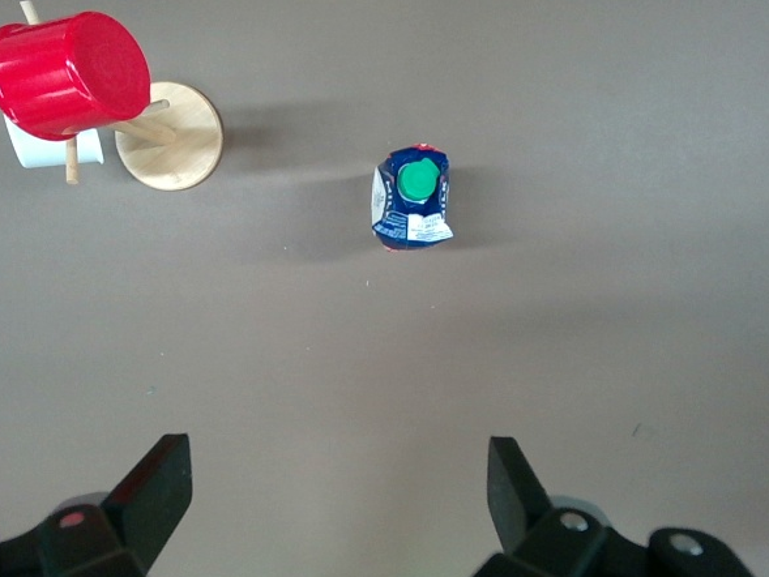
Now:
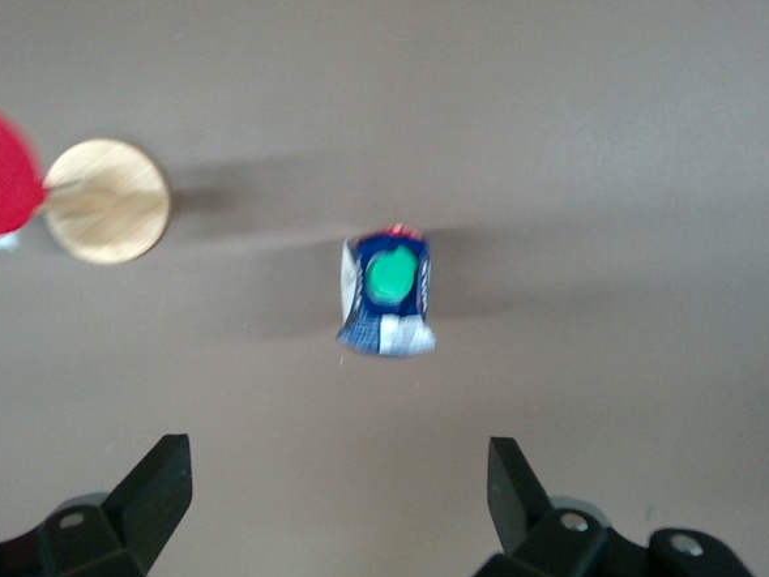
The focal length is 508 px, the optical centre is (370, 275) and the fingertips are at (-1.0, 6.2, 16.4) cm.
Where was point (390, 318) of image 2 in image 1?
[415, 217]
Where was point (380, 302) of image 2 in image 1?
[407, 202]
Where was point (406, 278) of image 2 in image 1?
[430, 183]
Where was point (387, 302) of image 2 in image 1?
[413, 202]
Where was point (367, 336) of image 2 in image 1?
[396, 231]
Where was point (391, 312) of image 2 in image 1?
[416, 212]
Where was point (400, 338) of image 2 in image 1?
[423, 233]
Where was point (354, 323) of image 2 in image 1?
[385, 220]
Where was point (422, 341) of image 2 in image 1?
[442, 234]
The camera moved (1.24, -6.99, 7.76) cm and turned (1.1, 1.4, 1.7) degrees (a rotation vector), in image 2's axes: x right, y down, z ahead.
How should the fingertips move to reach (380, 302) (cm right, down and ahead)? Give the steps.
Same point in image 1: (407, 202)
Lens distortion: small
Corrected for the turn = (407, 202) rotated by (-1.1, -1.4, -1.7) degrees = (392, 211)
Parallax in y = 211 - 302 = -91 px
Pixels from centre = 211 - 275 = -64 px
Depth = (focal length · move down - pixels from centre · move ahead) / parallax = (508 · (-6.99) - (-64) · 7.76) / (-91) = (-3550.92 - (-496.64)) / (-91) = -3054.28 / (-91) = 33.6 cm
Right of the camera = (x - centre x) · depth / focal length = (380 - 370) · 33.6 / 508 = 0.7 cm
Down from the camera = (y - centre y) · depth / focal length = (302 - 275) · 33.6 / 508 = 1.8 cm
Offset = (right, down, depth) - fingertips = (0.7, 1.8, 33.6) - (-1.0, 6.2, 16.4) = (1.7, -4.4, 17.2) cm
Between the fingers? no
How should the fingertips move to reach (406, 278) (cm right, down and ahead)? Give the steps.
Same point in image 1: (430, 183)
Lens distortion: small
Corrected for the turn = (430, 183) rotated by (-1.1, -1.4, -1.7) degrees = (415, 192)
Parallax in y = 192 - 278 = -86 px
Pixels from centre = 192 - 275 = -83 px
Depth = (focal length · move down - pixels from centre · move ahead) / parallax = (508 · (-6.99) - (-83) · 7.76) / (-86) = (-3550.92 - (-644.08)) / (-86) = -2906.84 / (-86) = 33.8 cm
Right of the camera = (x - centre x) · depth / focal length = (406 - 370) · 33.8 / 508 = 2.4 cm
Down from the camera = (y - centre y) · depth / focal length = (278 - 275) · 33.8 / 508 = 0.2 cm
Offset = (right, down, depth) - fingertips = (2.4, 0.2, 33.8) - (-1.0, 6.2, 16.4) = (3.4, -6.0, 17.4) cm
Between the fingers? no
